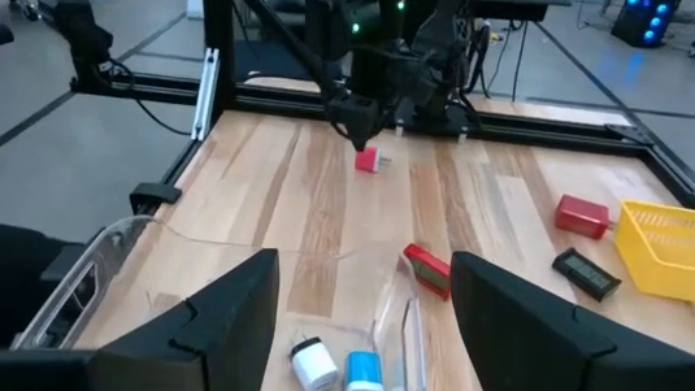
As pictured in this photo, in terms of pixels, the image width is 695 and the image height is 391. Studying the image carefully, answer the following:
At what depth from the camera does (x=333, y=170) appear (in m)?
0.625

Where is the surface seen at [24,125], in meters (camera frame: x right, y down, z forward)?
(-1.742, -0.378, 2.163)

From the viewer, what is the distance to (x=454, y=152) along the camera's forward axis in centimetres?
70.0

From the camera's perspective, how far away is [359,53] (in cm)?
48.4

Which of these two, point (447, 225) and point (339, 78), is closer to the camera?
point (447, 225)

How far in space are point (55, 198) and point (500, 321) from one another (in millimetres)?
2102

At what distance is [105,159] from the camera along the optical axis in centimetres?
199.7

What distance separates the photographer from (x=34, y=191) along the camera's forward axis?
1.759 metres

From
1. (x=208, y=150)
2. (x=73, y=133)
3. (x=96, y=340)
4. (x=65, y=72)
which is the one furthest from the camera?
(x=65, y=72)

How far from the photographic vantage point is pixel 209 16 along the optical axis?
25.34 inches

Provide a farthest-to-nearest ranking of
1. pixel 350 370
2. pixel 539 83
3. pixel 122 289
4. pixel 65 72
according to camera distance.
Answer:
pixel 539 83, pixel 65 72, pixel 122 289, pixel 350 370

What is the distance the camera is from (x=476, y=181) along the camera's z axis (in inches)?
25.19

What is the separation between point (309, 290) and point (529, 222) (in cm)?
31.6

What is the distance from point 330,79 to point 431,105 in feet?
0.584

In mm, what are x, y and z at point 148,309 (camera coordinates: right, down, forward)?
(-195, 112, 402)

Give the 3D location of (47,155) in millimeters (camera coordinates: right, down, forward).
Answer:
(-1474, -198, 1981)

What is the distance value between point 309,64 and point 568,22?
5.345 metres

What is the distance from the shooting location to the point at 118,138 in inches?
84.86

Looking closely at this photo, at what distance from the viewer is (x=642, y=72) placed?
385.4cm

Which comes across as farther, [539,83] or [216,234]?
[539,83]

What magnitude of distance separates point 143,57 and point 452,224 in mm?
3069

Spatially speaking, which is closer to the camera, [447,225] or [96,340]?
[96,340]

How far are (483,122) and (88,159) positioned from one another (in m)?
1.937
